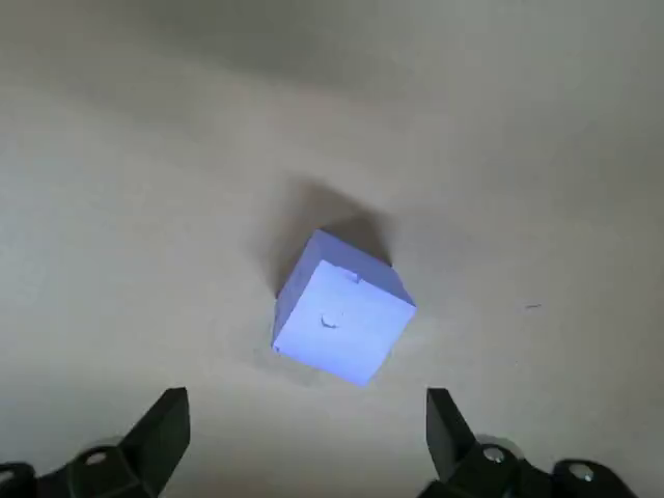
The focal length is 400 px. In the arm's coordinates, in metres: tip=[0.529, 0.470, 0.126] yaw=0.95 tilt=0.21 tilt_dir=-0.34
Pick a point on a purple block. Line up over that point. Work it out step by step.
Purple block: pixel (344, 305)
Where the gripper would land: (310, 316)
Gap right in the picture ≈ 0.018 m
Gap up in the picture ≈ 0.006 m
Picture right, in the arm's axes = (cos(yaw), sin(yaw)) = (cos(0.95), sin(0.95)) = (0.582, 0.813)
Picture up, in the arm's axes = (-sin(yaw), cos(yaw)) = (-0.813, 0.582)
Move = gap right × picture right + gap up × picture up = 0.018 × (0.582, 0.813) + 0.006 × (-0.813, 0.582) = (0.006, 0.018) m
New position = tip + move = (0.529, 0.470) + (0.006, 0.018) = (0.535, 0.488) m
Length of the move = √(0.006² + 0.018²) = 0.019 m
Lined up before the move (within 0.02 m)? 0.019 < 0.02, so yes
